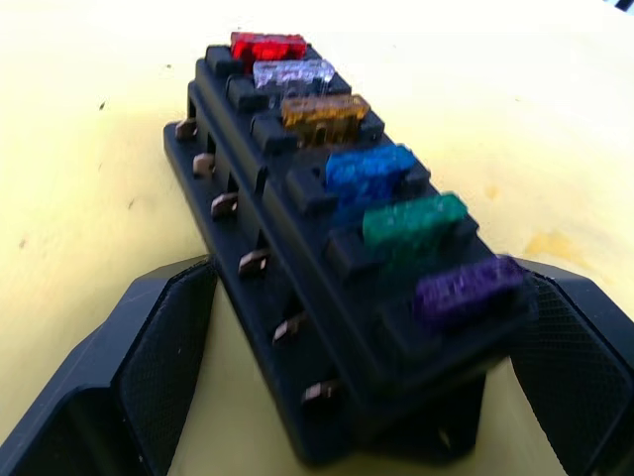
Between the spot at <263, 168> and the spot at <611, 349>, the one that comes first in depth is the spot at <611, 349>.
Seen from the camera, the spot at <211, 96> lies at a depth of 4.0 inches.
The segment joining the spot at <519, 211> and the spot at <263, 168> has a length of 3.9 inches.
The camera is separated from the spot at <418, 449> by 3.0 inches.
